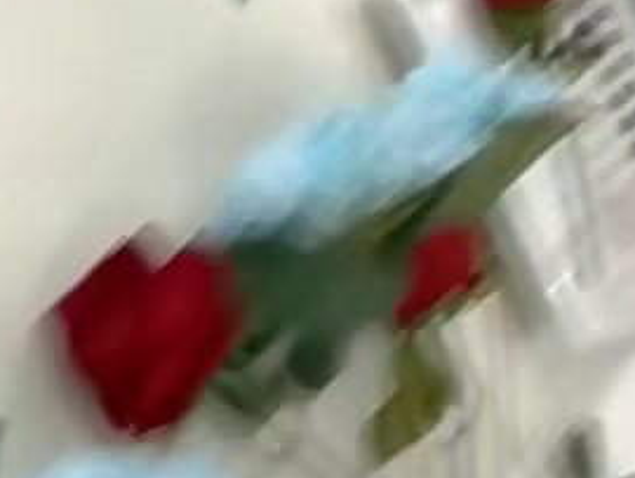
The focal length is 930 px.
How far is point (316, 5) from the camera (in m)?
0.670
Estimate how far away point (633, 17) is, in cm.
85.0
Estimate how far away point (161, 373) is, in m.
0.388
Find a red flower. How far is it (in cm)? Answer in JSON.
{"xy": [146, 344], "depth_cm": 38.3}
